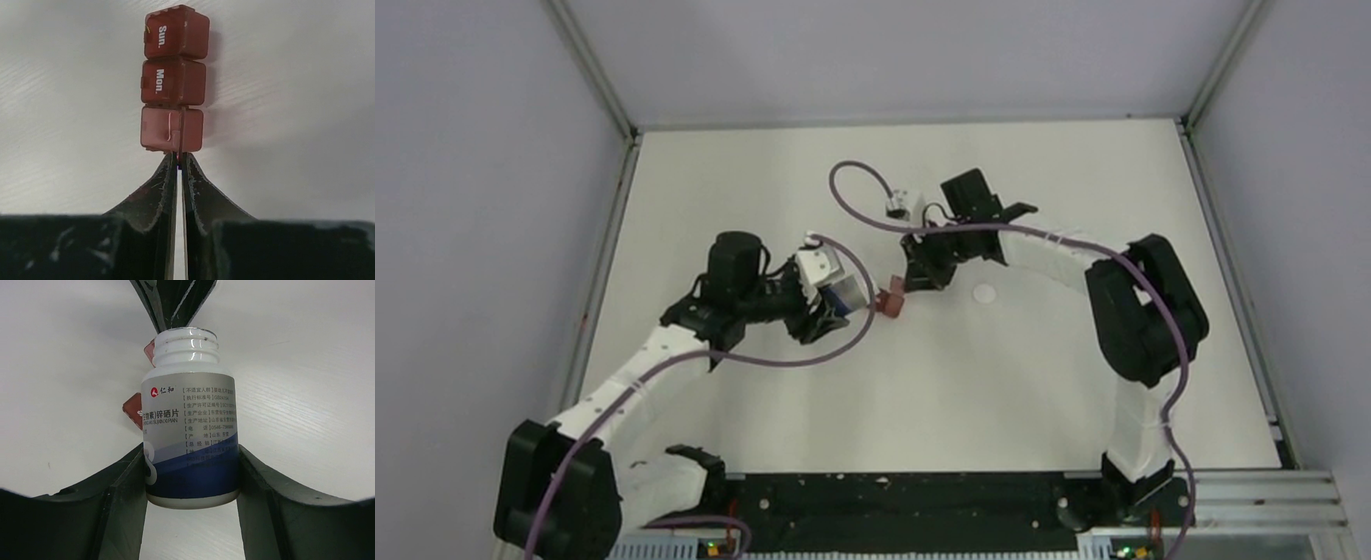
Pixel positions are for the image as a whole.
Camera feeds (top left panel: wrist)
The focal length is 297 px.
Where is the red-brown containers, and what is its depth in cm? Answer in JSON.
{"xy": [173, 80], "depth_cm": 16.5}
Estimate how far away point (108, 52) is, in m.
0.215
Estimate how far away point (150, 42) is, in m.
0.175
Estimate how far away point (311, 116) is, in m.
0.175
